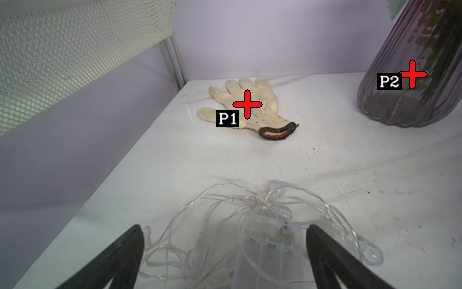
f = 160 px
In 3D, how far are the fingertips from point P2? Roughly 268 millimetres.
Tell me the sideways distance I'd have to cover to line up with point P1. Right 40 millimetres.
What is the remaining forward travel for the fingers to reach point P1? Roughly 248 millimetres.
